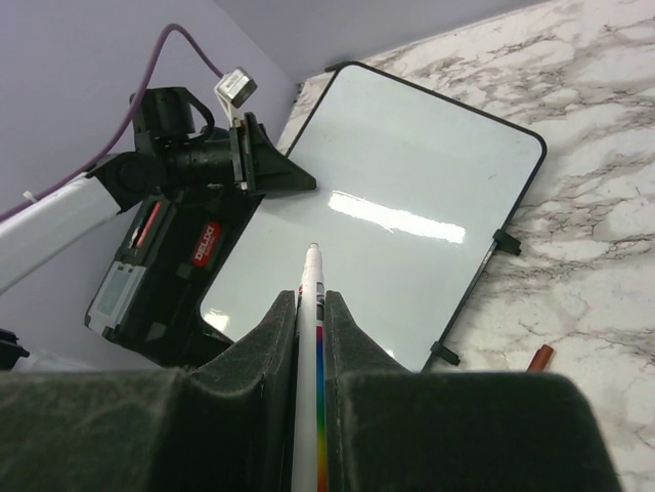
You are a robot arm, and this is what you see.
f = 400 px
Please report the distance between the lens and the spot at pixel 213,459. It's 49 mm away.
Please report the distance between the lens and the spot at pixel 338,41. It's 871 mm away.
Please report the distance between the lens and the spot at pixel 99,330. It's 629 mm away.
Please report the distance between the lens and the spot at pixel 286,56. It's 974 mm away.
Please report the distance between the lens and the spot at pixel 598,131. It's 482 mm away.
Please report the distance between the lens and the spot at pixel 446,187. It's 503 mm away.
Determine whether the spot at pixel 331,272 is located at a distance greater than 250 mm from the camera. Yes
